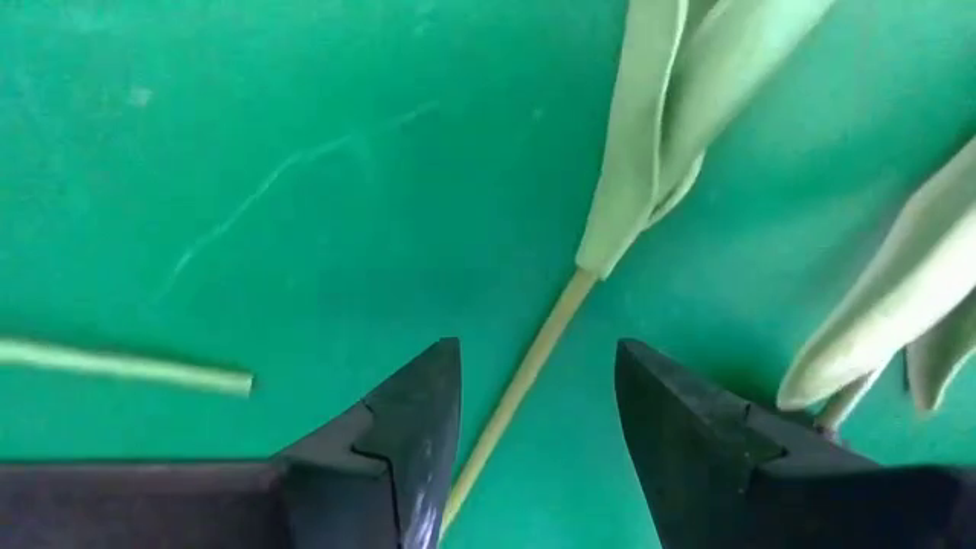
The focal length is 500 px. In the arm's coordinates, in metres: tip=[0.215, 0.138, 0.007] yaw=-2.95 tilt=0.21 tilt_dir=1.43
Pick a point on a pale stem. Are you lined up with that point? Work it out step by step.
Pale stem: pixel (519, 388)
Where the gripper would land: (542, 336)
Error right in the picture ~ -0.004 m
Error up in the picture ~ -0.017 m
Picture right, in the arm's axes = (cos(yaw), sin(yaw)) = (cos(-2.95), sin(-2.95)) = (-0.982, -0.190)
Picture up, in the arm's axes = (-sin(yaw), cos(yaw)) = (0.190, -0.982)
Move = error right * picture right + error up * picture up = -0.004 * (-0.982, -0.190) + (-0.017) * (0.190, -0.982) = (0.001, 0.017) m
New position = tip + move = (0.215, 0.138) + (0.001, 0.017) = (0.216, 0.155) m
Distance to move = sqrt(0.001**2 + 0.017**2) = 0.017 m
Lined up (within 0.02 m)? 0.017 < 0.02, so yes
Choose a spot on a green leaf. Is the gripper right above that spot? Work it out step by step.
Green leaf: pixel (670, 105)
Where the gripper would land: (542, 336)
Error right in the picture ~ 0.019 m
Error up in the picture ~ 0.053 m
Picture right, in the arm's axes = (cos(yaw), sin(yaw)) = (cos(-2.95), sin(-2.95)) = (-0.982, -0.190)
Picture up, in the arm's axes = (-sin(yaw), cos(yaw)) = (0.190, -0.982)
Move = error right * picture right + error up * picture up = 0.019 * (-0.982, -0.190) + 0.053 * (0.190, -0.982) = (-0.009, -0.056) m
New position = tip + move = (0.215, 0.138) + (-0.009, -0.056) = (0.206, 0.082) m
Distance to move = sqrt((-0.009)**2 + (-0.056)**2) = 0.057 m
Lined up (within 0.02 m)? 0.057 >= 0.02, so no
